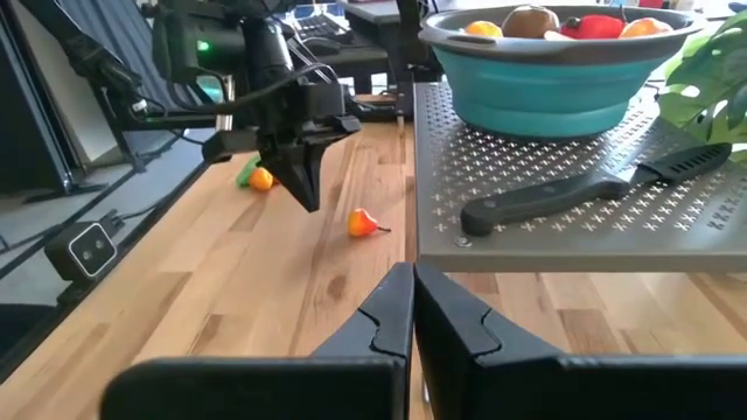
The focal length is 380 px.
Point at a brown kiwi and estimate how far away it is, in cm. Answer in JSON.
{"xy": [530, 21], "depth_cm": 28.0}
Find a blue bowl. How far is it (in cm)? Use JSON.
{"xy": [538, 88], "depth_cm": 24.4}
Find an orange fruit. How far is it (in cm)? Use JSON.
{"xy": [647, 27], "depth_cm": 23.4}
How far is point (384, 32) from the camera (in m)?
0.972
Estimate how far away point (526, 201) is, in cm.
20.3
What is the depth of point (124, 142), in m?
2.587
